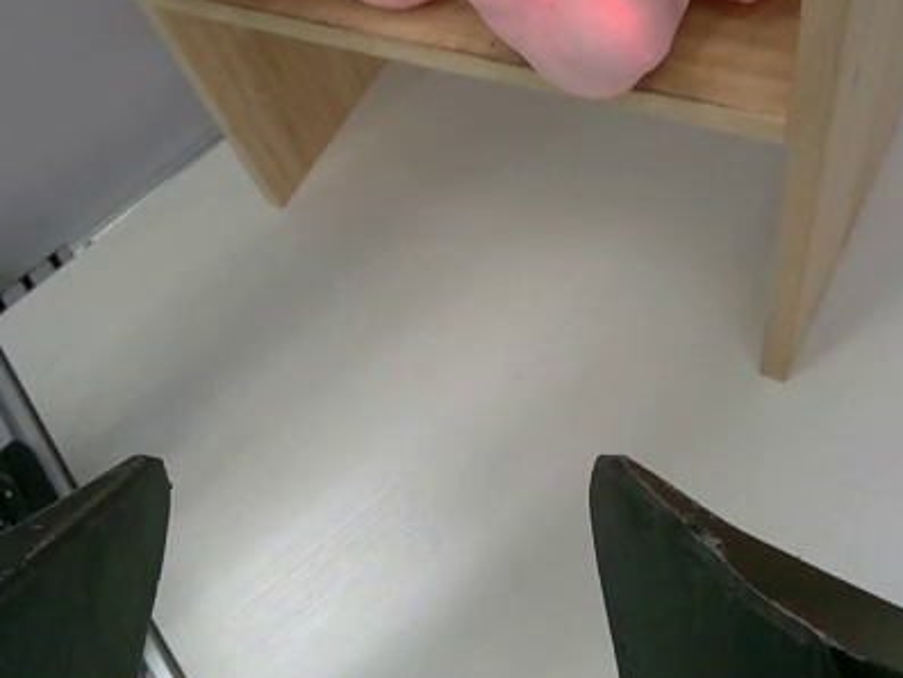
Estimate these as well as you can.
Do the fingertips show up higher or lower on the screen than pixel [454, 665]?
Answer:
higher
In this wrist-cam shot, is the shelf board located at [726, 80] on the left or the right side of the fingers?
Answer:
right
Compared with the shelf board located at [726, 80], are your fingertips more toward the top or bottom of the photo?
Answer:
bottom
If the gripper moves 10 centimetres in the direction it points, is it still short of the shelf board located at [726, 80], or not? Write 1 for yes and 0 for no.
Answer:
1
